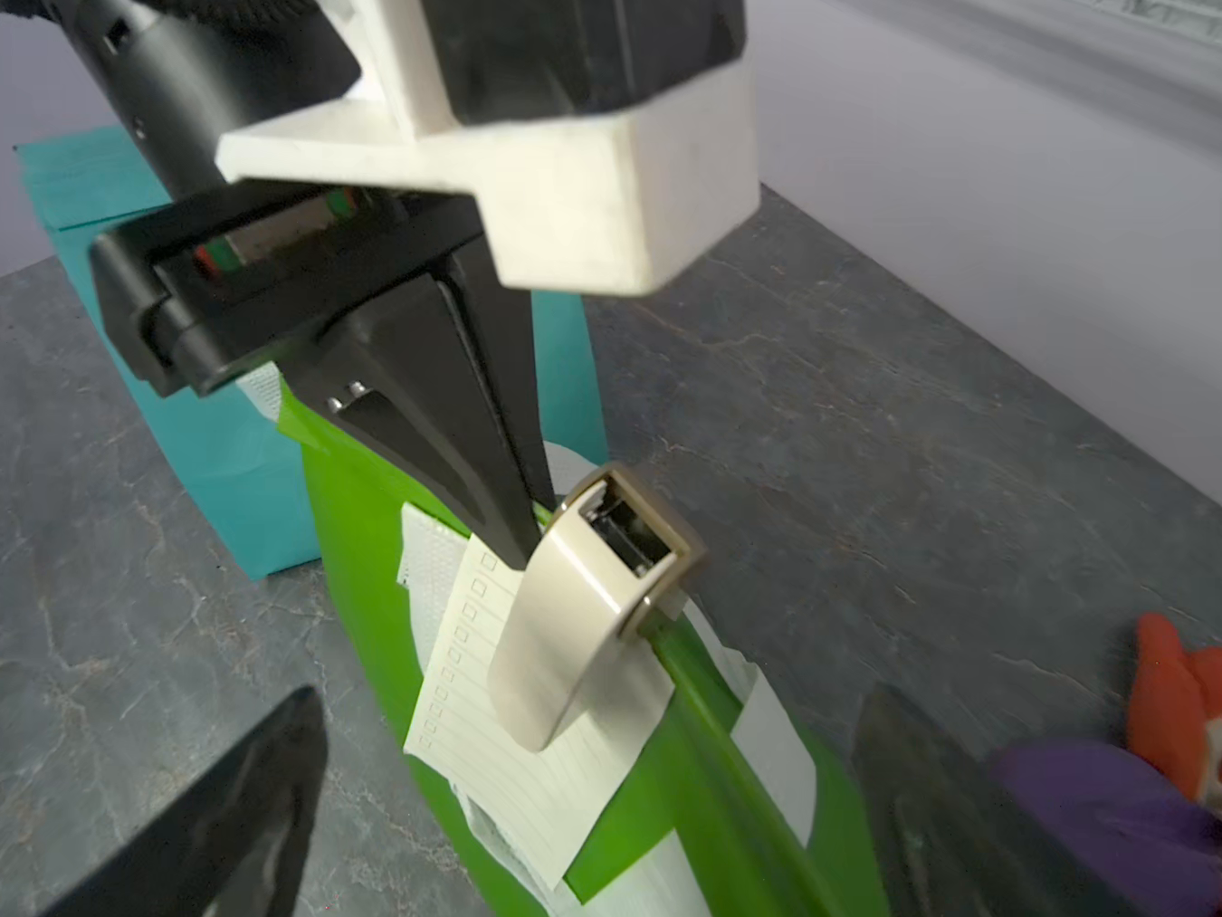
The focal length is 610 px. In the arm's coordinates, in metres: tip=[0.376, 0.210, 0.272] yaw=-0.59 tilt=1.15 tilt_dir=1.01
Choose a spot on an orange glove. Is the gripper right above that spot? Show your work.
Orange glove: at (1213, 726)
Going straight down, the gripper lands at: (608, 794)
Gap right in the picture ≈ 0.294 m
Gap up in the picture ≈ 0.048 m
Picture right, in the arm's axes = (cos(yaw), sin(yaw)) = (cos(-0.59), sin(-0.59)) = (0.831, -0.556)
Picture up, in the arm's axes = (-sin(yaw), cos(yaw)) = (0.556, 0.831)
Move = gap right × picture right + gap up × picture up = 0.294 × (0.831, -0.556) + 0.048 × (0.556, 0.831) = (0.271, -0.124) m
Goal = tip + move = (0.376, 0.210) + (0.271, -0.124) = (0.647, 0.086) m
Distance to move = √(0.271² + (-0.124)²) = 0.298 m
Lined up (within 0.02 m)? 0.298 ≥ 0.02, so no
